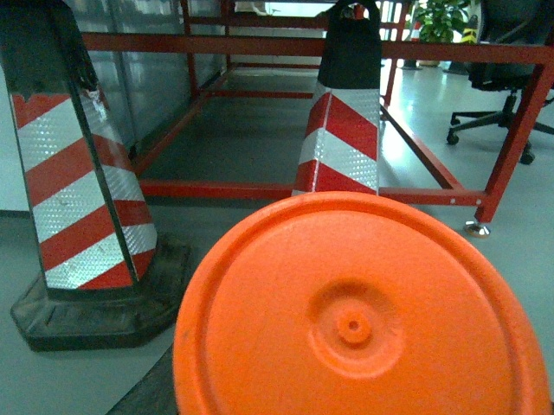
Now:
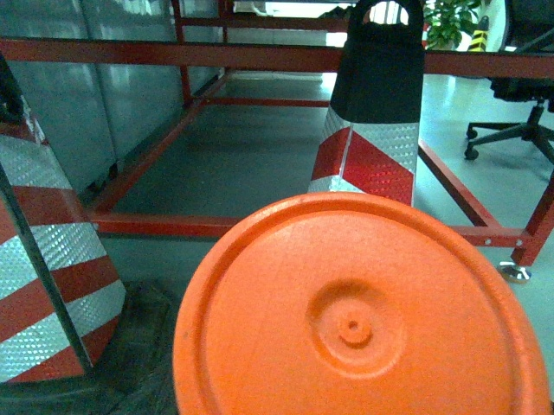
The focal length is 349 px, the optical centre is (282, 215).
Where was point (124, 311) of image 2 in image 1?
[156, 249]
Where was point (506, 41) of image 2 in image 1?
[481, 36]
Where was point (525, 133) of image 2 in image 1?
[501, 120]
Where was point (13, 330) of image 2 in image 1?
[84, 246]
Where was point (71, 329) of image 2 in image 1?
[125, 248]
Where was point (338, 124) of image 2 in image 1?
[321, 92]
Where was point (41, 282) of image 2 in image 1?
[106, 207]
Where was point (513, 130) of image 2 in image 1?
[490, 118]
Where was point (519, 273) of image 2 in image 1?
[481, 229]
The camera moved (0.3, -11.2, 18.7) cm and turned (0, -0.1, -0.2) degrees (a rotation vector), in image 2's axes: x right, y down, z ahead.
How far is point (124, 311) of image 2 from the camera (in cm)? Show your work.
Same point in image 1: (156, 249)
Lens distortion: small
With the camera's turn undone = (156, 249) rotated by (0, 0.1, 0.2) degrees = (157, 249)
Disparity in y = 249 - 311 = -62 px
Pixels from centre = 249 - 215 = 34 px
Depth = (focal length * move down - pixels from centre * move ahead) / disparity = (349 * (-11.2) - 34 * 18.7) / (-62) = (-3908.8 - 635.8) / (-62) = -4544.6 / (-62) = 73.3 cm
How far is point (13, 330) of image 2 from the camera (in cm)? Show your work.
Same point in image 1: (84, 246)
Lens distortion: small
With the camera's turn undone = (84, 246) rotated by (0, 0.1, 0.2) degrees = (85, 245)
Disparity in y = 245 - 330 = -85 px
Pixels from centre = 245 - 215 = 30 px
Depth = (focal length * move down - pixels from centre * move ahead) / disparity = (349 * (-11.2) - 30 * 18.7) / (-85) = (-3908.8 - 561) / (-85) = -4469.8 / (-85) = 52.6 cm
